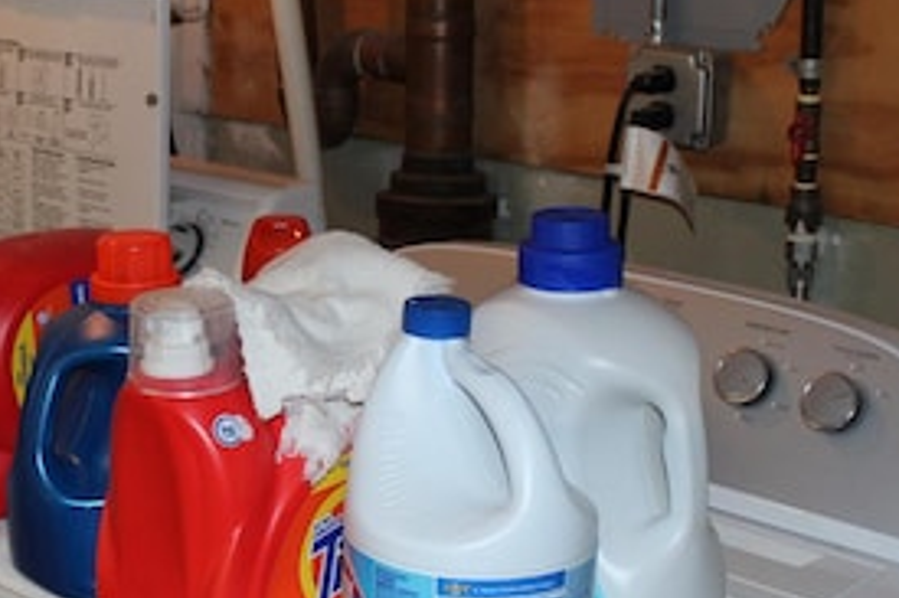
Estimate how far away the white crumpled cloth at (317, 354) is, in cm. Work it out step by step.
Endpoints: (440, 274), (308, 478)
Actual size ~ 15.6 cm
Apparent size = sqrt((440 - 308)**2 + (478 - 274)**2) = 243 px
Focal length ~ 1680 px
Distance = focal length * actual size / apparent size = 1680 * 15.6 / 243 = 107.9 cm
